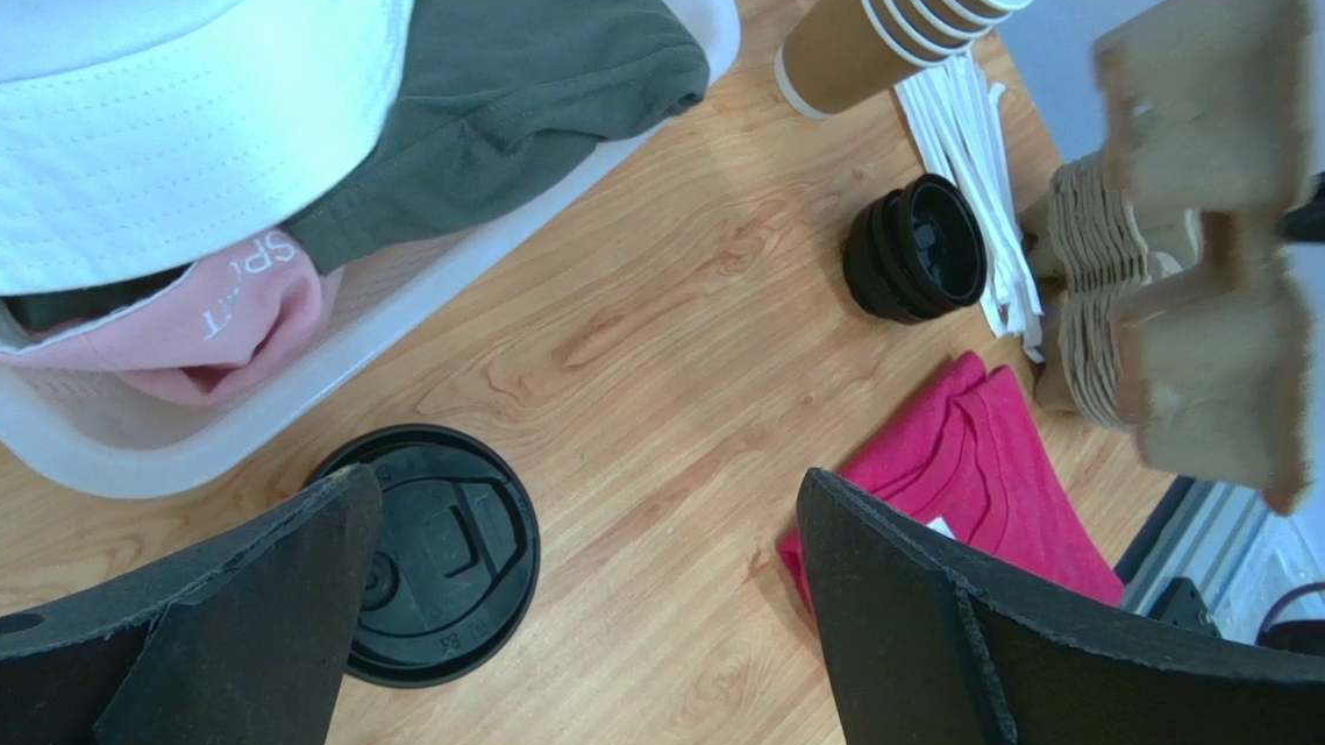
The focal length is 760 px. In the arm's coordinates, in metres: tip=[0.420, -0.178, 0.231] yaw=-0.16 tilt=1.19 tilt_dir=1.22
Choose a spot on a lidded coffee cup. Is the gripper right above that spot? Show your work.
Lidded coffee cup: pixel (431, 553)
Going straight down, the gripper lands at: (435, 537)
Gap right in the picture ≈ -0.001 m
Gap up in the picture ≈ -0.005 m
Picture right, in the arm's axes = (cos(yaw), sin(yaw)) = (cos(-0.16), sin(-0.16)) = (0.987, -0.159)
Picture up, in the arm's axes = (-sin(yaw), cos(yaw)) = (0.159, 0.987)
Move = gap right × picture right + gap up × picture up = -0.001 × (0.987, -0.159) + (-0.005) × (0.159, 0.987) = (-0.002, -0.005) m
New position = tip + move = (0.420, -0.178) + (-0.002, -0.005) = (0.418, -0.183) m
Distance to move = √((-0.002)² + (-0.005)²) = 0.005 m
Lined up (within 0.02 m)? 0.005 < 0.02, so yes
